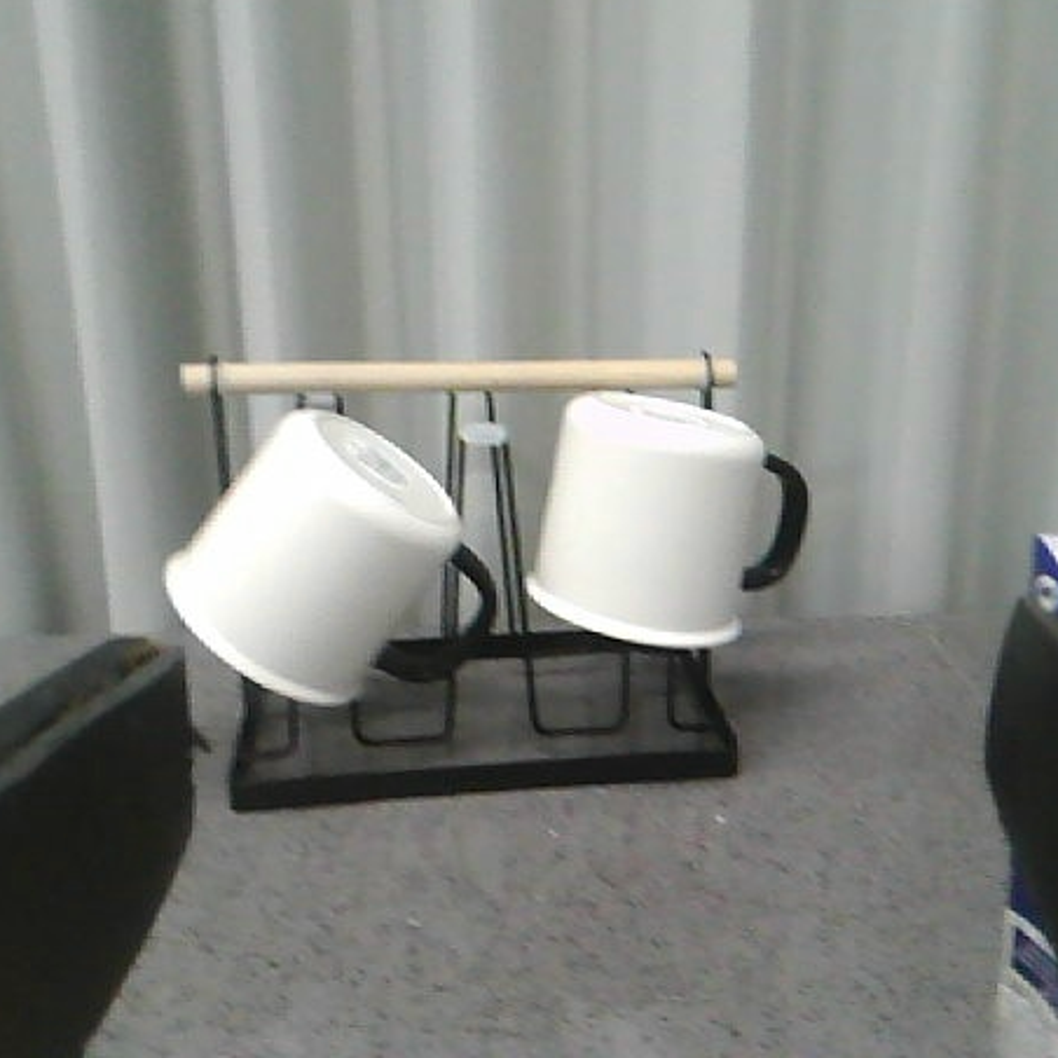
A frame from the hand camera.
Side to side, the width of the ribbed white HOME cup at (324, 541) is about 9 cm.
